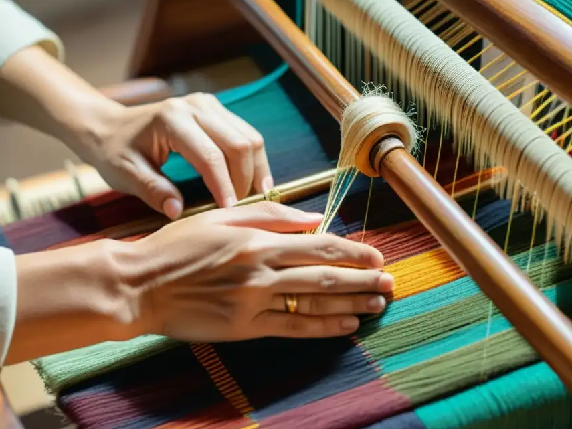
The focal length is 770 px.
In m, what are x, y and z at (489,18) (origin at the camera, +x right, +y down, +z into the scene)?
(0.18, -0.17, 0.69)

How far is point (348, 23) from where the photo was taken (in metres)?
0.92

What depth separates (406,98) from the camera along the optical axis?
2.98 ft

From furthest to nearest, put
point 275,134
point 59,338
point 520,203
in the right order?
1. point 275,134
2. point 520,203
3. point 59,338

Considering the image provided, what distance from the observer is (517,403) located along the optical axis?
662 millimetres

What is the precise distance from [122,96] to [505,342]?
0.76 metres

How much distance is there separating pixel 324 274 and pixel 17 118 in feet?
1.91

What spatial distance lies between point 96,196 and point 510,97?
1.66ft

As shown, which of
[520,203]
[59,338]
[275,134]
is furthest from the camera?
[275,134]

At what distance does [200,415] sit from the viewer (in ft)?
2.24

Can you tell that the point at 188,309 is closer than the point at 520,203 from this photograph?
Yes

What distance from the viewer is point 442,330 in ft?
2.39

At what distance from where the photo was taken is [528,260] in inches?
30.8

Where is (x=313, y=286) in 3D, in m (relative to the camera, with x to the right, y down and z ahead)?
(0.03, 0.07, 0.71)

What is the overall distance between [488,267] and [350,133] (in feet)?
0.67

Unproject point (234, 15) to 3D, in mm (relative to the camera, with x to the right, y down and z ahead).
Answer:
(-85, -327, 1270)

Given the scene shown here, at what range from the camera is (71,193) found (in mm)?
1236

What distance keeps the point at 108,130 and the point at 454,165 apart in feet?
1.38

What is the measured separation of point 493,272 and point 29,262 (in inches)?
15.7

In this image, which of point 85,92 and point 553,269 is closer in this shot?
point 553,269

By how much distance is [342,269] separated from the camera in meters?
0.72

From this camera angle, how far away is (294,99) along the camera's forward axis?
3.67ft

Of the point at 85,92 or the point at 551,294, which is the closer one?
the point at 551,294
